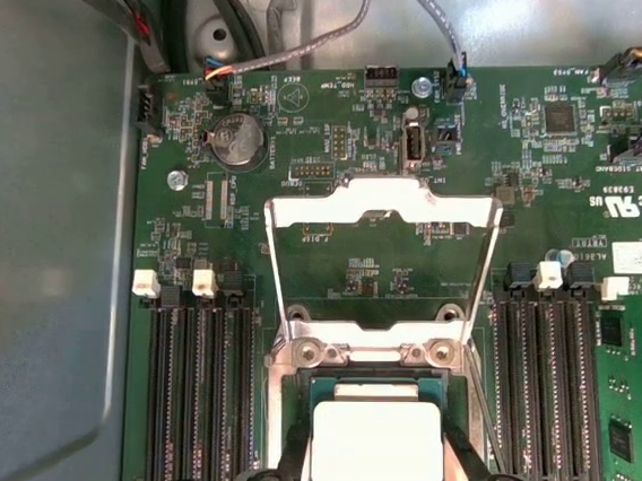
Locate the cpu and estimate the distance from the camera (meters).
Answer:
(376, 436), 0.140 meters

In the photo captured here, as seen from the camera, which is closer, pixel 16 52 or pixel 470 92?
pixel 16 52

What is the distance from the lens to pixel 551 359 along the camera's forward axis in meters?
0.152

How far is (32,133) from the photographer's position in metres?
0.124

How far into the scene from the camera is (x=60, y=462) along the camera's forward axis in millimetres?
133

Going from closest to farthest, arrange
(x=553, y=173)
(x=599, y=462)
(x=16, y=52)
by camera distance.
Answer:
(x=16, y=52)
(x=599, y=462)
(x=553, y=173)

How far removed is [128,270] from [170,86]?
0.075 meters

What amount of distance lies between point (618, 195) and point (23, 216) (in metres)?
0.195

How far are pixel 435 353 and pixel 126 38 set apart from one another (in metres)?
0.164

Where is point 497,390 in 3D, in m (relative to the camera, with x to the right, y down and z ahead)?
(0.062, 0.053, 0.153)

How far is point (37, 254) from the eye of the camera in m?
0.125

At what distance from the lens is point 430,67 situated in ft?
0.619

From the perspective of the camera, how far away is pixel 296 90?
6.93 inches

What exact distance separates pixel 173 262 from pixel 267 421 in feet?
0.223

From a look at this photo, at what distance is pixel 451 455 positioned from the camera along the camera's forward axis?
12.9 centimetres

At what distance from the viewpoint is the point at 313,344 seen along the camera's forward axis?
0.156 metres

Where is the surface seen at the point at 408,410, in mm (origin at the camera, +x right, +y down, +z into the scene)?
(28, 54, 140)
